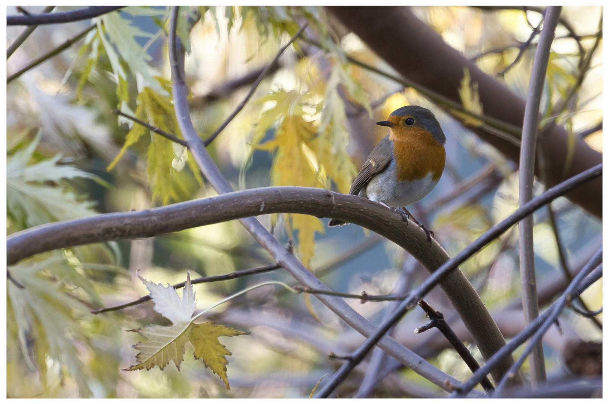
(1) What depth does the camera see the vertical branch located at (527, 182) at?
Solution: Its depth is about 63.7 centimetres.
